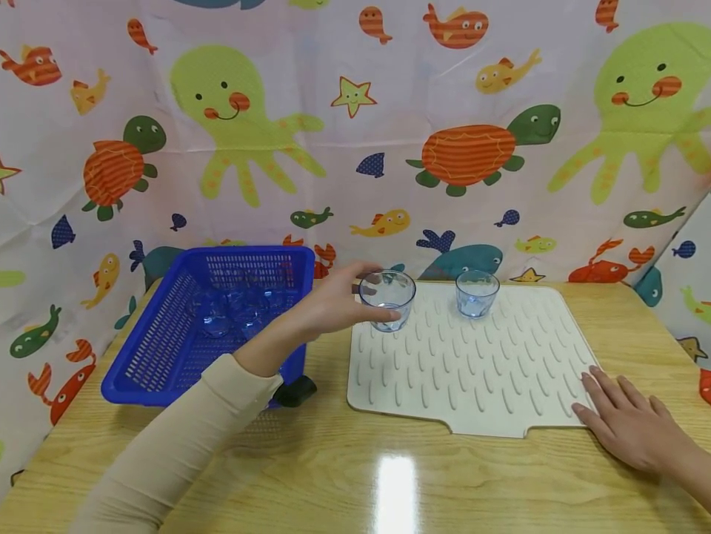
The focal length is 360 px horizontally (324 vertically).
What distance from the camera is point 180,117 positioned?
54.8cm

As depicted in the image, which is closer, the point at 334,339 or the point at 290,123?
the point at 290,123

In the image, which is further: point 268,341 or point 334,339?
point 334,339

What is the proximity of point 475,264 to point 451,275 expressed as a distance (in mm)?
54

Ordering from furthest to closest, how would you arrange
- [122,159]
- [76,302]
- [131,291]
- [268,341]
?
[131,291] > [122,159] > [76,302] > [268,341]

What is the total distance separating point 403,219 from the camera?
0.670m

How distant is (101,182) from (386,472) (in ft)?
2.108

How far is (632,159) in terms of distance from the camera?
0.570 metres

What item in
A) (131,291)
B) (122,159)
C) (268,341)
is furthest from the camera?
(131,291)

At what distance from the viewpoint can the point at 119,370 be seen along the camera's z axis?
0.484 meters

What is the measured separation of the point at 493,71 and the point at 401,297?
363 millimetres

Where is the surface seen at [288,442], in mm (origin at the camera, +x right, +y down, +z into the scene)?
(-95, 277, 507)

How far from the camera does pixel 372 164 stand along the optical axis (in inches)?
23.22

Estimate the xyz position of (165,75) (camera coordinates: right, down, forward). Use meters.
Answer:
(-0.273, -0.305, 0.504)

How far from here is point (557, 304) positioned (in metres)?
0.698

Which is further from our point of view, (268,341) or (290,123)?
(290,123)

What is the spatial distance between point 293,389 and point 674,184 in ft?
2.191

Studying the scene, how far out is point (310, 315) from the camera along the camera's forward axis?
14.97 inches

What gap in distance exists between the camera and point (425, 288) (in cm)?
74.3

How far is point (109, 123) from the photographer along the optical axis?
21.60 inches

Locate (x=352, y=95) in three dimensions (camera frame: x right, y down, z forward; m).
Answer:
(-0.004, -0.274, 0.518)

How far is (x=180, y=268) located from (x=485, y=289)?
1.869 feet

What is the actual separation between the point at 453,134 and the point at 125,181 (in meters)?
0.565
